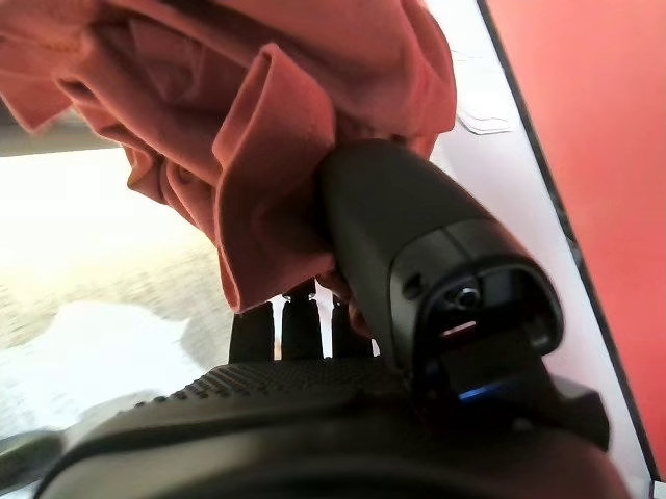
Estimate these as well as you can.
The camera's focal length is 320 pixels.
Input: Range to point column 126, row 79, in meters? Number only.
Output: 0.098
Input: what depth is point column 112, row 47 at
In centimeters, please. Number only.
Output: 9.6
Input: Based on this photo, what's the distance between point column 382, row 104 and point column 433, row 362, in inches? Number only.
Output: 3.2
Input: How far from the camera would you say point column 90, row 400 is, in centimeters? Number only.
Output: 55.5
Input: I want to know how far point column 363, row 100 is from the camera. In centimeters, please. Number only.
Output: 10.3
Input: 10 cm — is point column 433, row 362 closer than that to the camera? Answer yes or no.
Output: yes
